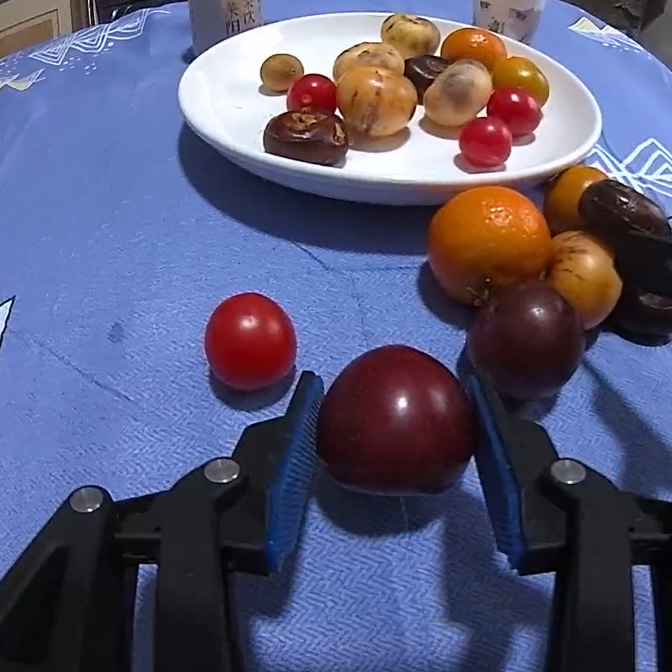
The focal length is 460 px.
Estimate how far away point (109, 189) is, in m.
0.216
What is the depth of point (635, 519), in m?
0.065
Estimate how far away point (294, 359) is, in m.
0.141
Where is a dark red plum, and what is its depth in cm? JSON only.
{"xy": [397, 428], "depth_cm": 9.6}
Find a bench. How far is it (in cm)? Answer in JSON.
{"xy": [27, 229], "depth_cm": 19.1}
